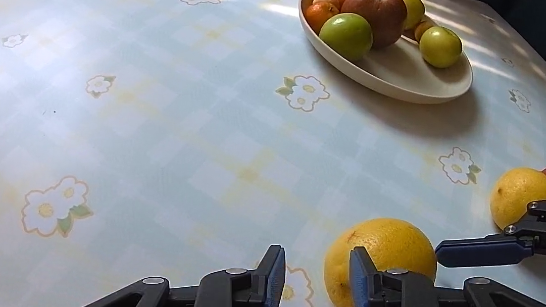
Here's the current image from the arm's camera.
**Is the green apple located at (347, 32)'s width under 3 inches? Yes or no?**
Yes

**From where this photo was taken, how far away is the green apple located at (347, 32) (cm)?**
31.3 centimetres

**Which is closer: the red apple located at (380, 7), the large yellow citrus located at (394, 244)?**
The large yellow citrus

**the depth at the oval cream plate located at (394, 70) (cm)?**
36.4 centimetres

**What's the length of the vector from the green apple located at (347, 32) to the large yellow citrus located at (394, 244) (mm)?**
204 millimetres

